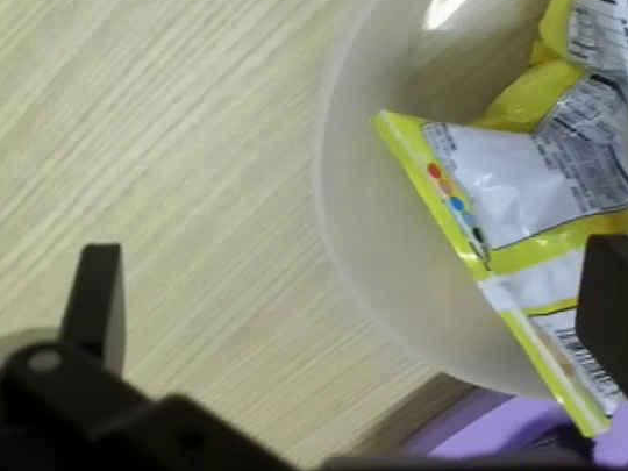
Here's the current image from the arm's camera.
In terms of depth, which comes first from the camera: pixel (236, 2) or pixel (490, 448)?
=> pixel (236, 2)
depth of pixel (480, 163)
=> 289mm
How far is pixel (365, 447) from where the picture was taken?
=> 454mm
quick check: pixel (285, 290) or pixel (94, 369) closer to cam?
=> pixel (94, 369)
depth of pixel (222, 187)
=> 357mm
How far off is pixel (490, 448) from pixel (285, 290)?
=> 127mm
